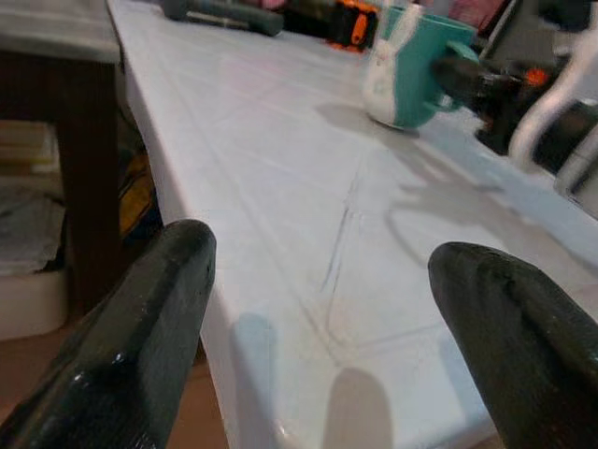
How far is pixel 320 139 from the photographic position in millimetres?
304

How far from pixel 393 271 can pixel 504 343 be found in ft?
0.378

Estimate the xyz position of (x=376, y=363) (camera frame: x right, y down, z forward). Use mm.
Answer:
(27, 51, 139)

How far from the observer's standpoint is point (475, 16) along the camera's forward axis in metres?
0.947

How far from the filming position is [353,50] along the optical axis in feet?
2.477

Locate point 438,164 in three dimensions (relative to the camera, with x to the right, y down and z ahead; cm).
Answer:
(11.8, -5.1, 32.8)

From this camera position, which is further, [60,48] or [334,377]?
[60,48]

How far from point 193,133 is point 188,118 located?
26 millimetres

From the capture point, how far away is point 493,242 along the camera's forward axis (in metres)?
0.236

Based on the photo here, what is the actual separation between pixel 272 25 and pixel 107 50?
0.348 metres

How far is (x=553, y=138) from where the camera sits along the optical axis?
0.768ft

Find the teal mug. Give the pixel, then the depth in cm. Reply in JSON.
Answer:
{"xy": [411, 66], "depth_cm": 31.7}

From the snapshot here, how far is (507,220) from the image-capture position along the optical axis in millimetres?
270

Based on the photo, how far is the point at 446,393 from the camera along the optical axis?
0.447 feet

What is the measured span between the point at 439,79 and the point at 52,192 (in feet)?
2.989

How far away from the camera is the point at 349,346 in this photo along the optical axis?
0.142m

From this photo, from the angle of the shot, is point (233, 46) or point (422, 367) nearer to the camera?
point (422, 367)

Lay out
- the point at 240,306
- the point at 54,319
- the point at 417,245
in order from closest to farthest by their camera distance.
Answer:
1. the point at 240,306
2. the point at 417,245
3. the point at 54,319
